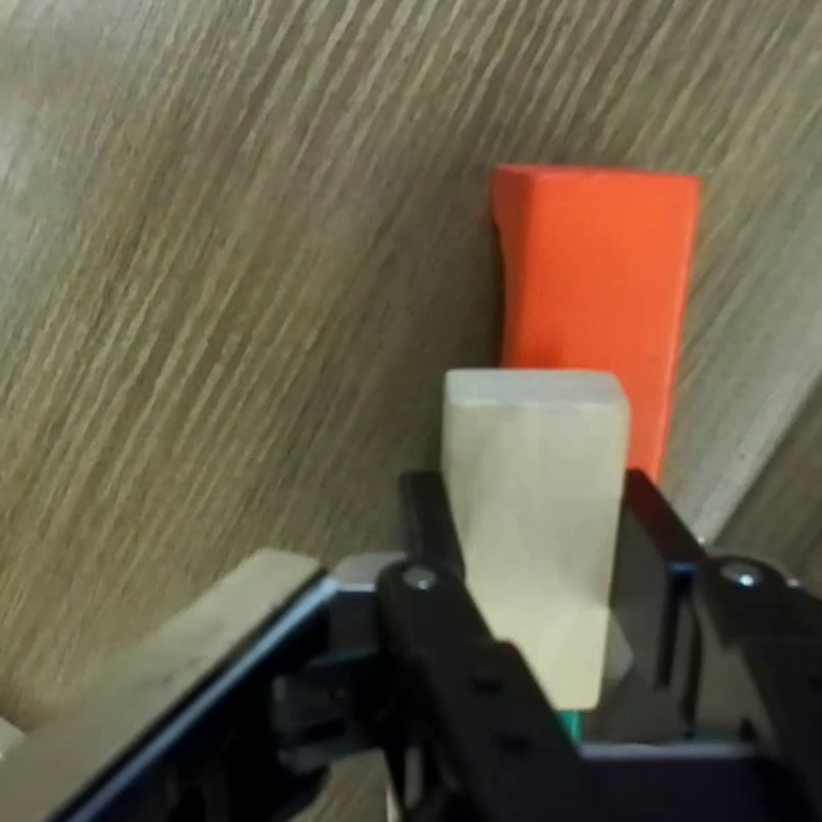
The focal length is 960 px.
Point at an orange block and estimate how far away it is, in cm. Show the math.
Location: (601, 270)
Edge pixels: (505, 309), (681, 328)
Apparent size = √((681 − 505)² + (328 − 309)²) = 177 px
True size ≈ 3.1 cm
Distance = focal length × true size / apparent size = 960 × 3.1 / 177 = 16.8 cm
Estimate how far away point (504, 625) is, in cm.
16.5
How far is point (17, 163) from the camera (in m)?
0.18
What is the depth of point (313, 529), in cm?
20.5
